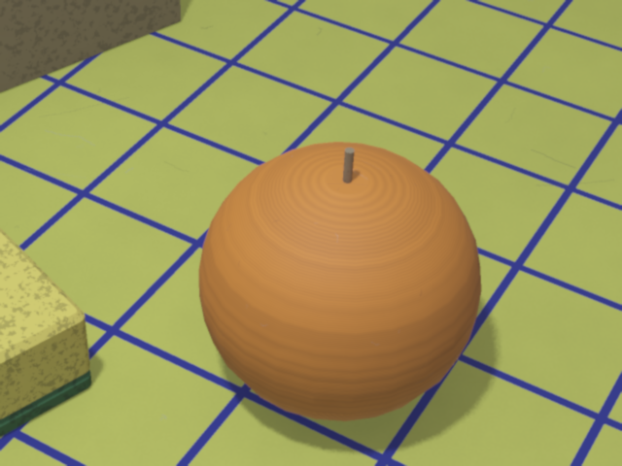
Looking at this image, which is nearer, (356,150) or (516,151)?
(356,150)

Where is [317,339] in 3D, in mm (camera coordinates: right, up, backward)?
(2, -27, -337)

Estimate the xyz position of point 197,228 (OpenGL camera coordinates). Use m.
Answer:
(-0.038, 0.001, -0.443)

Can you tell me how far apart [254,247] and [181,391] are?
67mm

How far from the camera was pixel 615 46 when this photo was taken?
1.761 feet

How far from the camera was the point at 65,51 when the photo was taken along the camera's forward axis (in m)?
0.51

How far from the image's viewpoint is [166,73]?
510 mm

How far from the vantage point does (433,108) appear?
50.0 centimetres

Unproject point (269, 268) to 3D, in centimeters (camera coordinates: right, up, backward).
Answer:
(-1.1, -0.9, -34.0)

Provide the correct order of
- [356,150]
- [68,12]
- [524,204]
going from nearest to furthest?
[356,150] < [524,204] < [68,12]

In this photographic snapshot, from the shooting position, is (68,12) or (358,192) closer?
(358,192)

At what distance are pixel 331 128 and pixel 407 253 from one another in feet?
0.51

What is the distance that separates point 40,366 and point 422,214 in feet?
0.38

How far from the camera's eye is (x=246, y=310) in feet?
1.13

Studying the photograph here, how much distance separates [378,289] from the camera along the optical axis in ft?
1.10

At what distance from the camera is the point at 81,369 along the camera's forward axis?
1.248ft

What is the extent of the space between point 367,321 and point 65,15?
0.22 meters

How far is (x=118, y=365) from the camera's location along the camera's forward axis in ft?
1.30

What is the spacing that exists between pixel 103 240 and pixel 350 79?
0.422 feet

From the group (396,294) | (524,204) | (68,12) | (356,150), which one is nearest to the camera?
(396,294)

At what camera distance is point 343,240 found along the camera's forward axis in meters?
0.34

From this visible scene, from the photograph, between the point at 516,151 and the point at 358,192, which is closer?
the point at 358,192

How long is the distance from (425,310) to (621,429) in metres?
0.08
